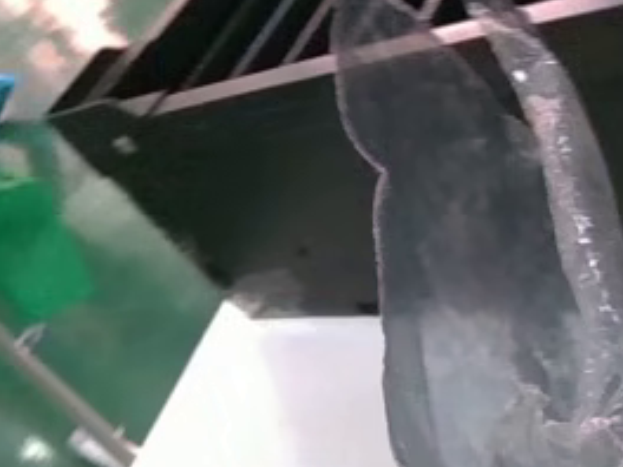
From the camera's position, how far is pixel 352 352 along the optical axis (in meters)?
0.476

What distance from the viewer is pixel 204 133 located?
406 mm

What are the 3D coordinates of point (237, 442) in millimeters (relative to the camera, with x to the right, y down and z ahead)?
(-37, 105, 477)

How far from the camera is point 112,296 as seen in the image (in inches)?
85.32

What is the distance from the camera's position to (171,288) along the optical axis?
204.9 centimetres

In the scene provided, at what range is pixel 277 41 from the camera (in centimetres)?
49.6

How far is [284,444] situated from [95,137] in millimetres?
173

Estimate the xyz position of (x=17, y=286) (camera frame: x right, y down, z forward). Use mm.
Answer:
(-369, 65, 1187)

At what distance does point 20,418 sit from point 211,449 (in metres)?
1.648

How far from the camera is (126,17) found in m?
3.702

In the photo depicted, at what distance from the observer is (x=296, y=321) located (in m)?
0.517

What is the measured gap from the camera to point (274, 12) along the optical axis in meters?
0.541

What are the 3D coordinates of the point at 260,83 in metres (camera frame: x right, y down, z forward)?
(-0.020, -0.061, 0.374)

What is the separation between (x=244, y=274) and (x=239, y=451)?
90 millimetres

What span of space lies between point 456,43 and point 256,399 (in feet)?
0.821

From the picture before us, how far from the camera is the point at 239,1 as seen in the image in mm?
559

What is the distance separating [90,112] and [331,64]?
0.448ft
